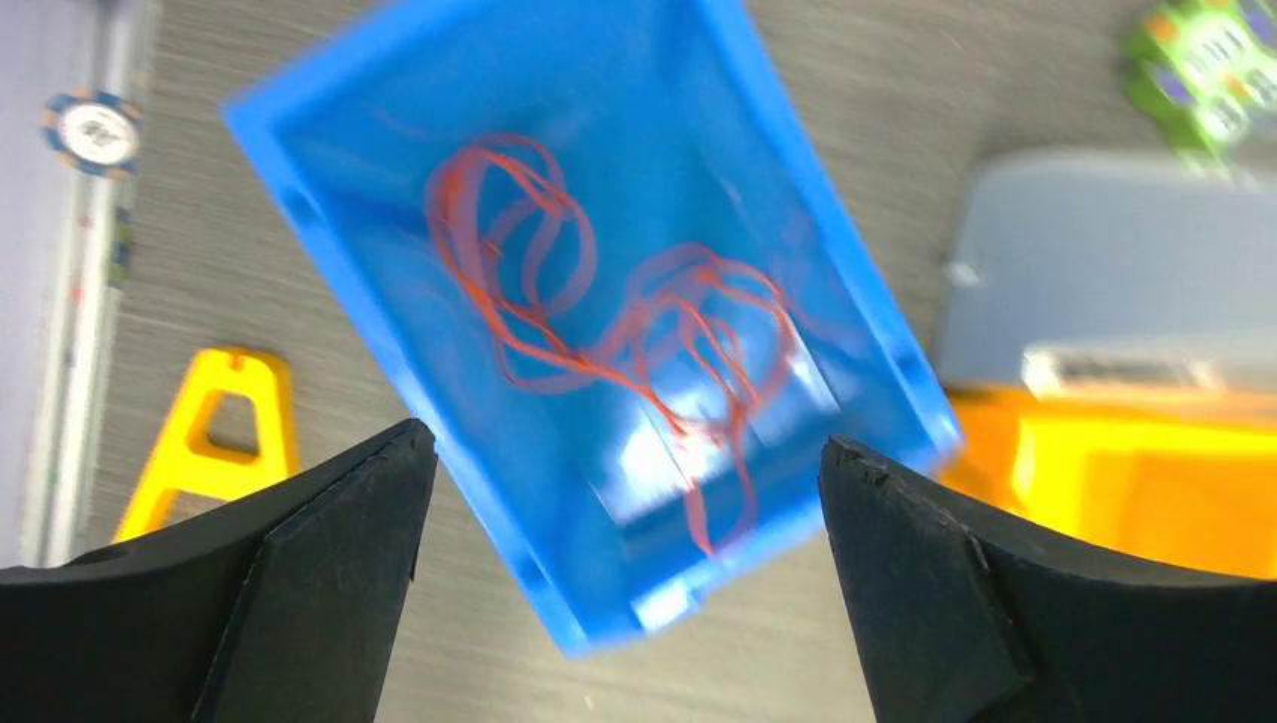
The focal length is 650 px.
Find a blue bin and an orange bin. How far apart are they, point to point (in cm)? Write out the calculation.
Blue bin: pixel (636, 82), depth ≈ 29.3 cm
Orange bin: pixel (1146, 481), depth ≈ 31.5 cm
Gap across the image ≈ 31.1 cm
Depth gap = 31.5 - 29.3 = 2.2 cm
Total distance = √(gap across the image² + depth gap²) = √(31.1² + 2.2²) = 31.2 cm
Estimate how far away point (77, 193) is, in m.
0.318
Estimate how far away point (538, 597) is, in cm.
21.5
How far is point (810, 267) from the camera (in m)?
0.234
